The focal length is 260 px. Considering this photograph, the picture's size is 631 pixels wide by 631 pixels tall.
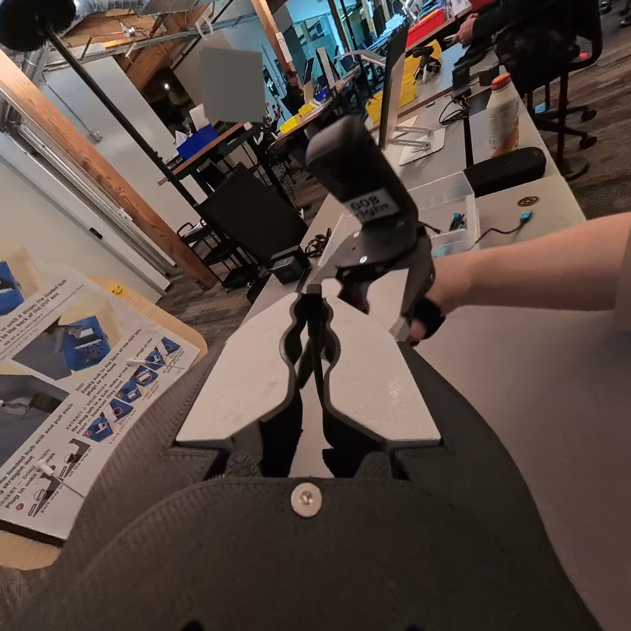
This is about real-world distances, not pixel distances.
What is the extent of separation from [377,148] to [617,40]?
406.4cm

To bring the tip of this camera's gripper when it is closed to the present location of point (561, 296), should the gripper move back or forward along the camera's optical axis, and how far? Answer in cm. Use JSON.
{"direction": "forward", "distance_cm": 9.0}

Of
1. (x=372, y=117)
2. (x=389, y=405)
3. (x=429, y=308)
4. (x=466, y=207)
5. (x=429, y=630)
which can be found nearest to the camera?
(x=429, y=630)

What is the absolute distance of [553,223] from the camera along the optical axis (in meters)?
0.464

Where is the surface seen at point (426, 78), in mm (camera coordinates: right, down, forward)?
(728, -1553, 1732)

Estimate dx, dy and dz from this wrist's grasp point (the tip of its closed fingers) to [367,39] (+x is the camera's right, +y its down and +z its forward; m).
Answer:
(0.970, -5.161, 4.818)

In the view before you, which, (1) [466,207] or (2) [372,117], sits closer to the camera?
(1) [466,207]

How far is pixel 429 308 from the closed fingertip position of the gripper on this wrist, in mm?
88

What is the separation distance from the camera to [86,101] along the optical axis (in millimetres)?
4010

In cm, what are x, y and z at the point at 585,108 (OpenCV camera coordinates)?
(174.0, -133.1, 170.6)

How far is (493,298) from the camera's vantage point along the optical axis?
9.83 inches

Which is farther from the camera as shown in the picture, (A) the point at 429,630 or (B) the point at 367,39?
(B) the point at 367,39

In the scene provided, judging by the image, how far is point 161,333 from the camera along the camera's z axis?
45.7cm

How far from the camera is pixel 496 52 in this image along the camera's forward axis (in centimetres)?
147.0

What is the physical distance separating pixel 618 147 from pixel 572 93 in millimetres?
1116

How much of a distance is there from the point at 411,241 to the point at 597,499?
0.289m

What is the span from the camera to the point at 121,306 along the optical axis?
43.0 centimetres

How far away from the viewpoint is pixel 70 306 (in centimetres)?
38.9

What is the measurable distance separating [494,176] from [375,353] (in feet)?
2.547

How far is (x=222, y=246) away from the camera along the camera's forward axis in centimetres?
260.3

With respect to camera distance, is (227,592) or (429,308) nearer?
(227,592)

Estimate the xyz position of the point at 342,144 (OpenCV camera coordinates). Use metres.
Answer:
(0.017, -0.106, 0.164)

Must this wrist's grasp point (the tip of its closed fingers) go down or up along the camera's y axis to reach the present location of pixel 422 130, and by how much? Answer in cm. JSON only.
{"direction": "up", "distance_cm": 76.2}

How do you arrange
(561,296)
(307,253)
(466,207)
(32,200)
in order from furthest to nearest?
(32,200)
(307,253)
(466,207)
(561,296)

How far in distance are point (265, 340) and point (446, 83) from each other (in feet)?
6.717

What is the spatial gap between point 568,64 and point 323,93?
149.04 inches

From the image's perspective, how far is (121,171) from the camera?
428.9cm
